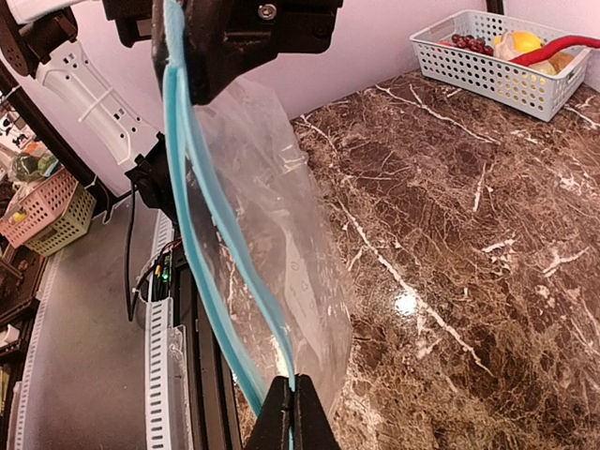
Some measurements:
distance from the surface at (487, 154) to the surface at (545, 157) - 3.3 inches
depth to the surface at (464, 174) - 14.4 inches
depth separation the surface at (185, 97) to the surface at (488, 72) - 13.3 inches
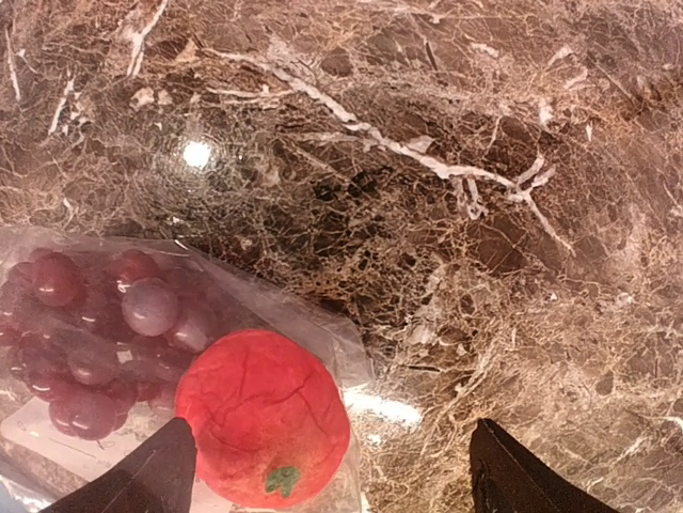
distance from the red round toy fruit at (261, 418) to the surface at (219, 92) - 6.2 inches
depth to the red round toy fruit at (261, 418) - 4.6 inches
